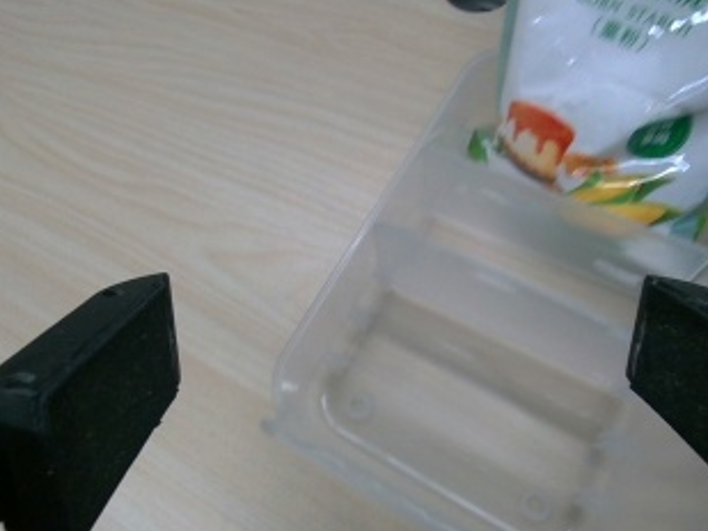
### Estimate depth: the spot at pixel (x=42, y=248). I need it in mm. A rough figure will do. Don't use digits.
three hundred eight millimetres

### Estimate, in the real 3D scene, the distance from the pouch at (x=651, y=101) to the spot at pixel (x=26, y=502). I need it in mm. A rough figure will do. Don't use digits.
two hundred thirty millimetres

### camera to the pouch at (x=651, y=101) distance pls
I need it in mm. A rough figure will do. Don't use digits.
one hundred ninety-seven millimetres

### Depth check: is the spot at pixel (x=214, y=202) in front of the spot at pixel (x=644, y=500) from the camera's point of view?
no

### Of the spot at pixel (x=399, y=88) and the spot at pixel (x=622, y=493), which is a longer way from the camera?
the spot at pixel (x=399, y=88)

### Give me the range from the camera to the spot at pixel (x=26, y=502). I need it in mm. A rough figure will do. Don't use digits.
sixty-one millimetres

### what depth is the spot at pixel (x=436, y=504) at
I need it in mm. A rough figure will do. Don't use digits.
two hundred nineteen millimetres

